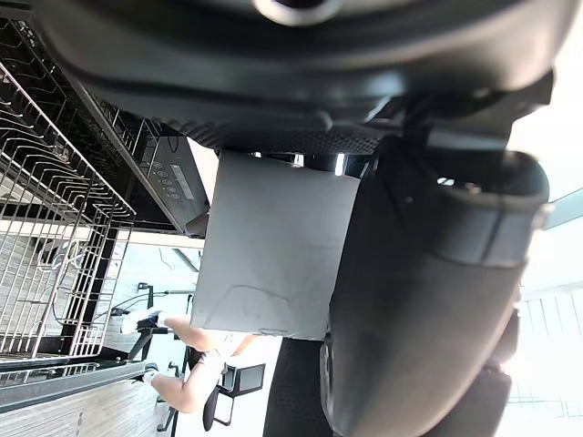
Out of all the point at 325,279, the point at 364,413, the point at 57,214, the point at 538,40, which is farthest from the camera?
the point at 57,214

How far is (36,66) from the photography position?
11.07 inches

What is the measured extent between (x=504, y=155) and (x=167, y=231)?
29.55 inches

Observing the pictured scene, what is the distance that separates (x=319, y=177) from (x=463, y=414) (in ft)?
0.229

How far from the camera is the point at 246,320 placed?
0.081 m

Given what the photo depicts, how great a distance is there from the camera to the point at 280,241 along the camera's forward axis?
81 mm

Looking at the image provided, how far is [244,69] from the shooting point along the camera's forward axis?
4.2 centimetres

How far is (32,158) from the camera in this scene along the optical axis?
0.413 meters

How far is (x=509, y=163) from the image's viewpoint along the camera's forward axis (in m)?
0.046

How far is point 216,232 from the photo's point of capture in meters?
0.080

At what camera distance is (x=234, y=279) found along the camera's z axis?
8.1cm

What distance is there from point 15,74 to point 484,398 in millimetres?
471

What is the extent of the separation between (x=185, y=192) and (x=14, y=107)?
238 mm

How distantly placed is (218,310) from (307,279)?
2.9cm

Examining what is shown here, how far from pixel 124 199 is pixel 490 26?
63.2 cm

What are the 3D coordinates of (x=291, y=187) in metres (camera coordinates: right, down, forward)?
(-0.004, -0.014, 0.082)

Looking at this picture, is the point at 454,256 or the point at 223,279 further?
the point at 223,279

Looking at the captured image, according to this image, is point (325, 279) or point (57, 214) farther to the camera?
point (57, 214)

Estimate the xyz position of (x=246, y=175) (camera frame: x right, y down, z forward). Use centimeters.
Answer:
(-1.8, -1.7, 8.1)

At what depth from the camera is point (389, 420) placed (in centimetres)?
6.1

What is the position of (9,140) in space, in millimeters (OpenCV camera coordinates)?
(-415, -127, 369)

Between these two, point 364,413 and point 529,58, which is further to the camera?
point 364,413

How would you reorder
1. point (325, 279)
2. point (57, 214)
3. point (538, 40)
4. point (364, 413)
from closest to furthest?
point (538, 40)
point (364, 413)
point (325, 279)
point (57, 214)
